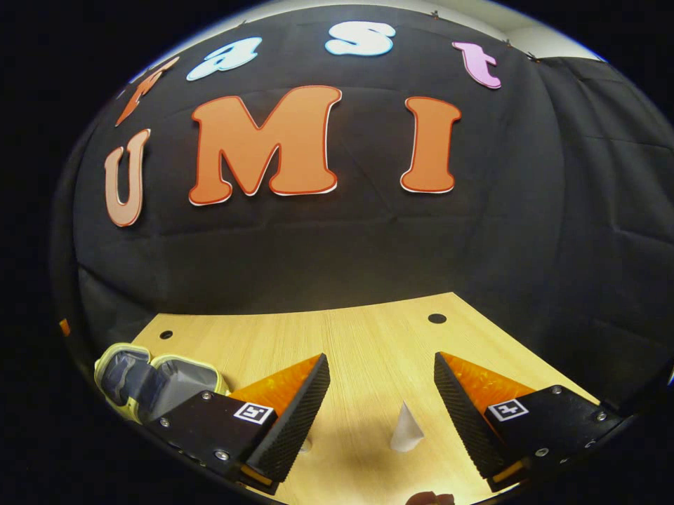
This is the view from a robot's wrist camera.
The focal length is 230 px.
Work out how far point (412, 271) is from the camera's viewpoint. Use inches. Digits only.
25.7

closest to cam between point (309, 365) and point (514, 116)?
point (309, 365)

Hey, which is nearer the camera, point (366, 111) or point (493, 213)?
point (366, 111)

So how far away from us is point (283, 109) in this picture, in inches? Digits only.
16.2

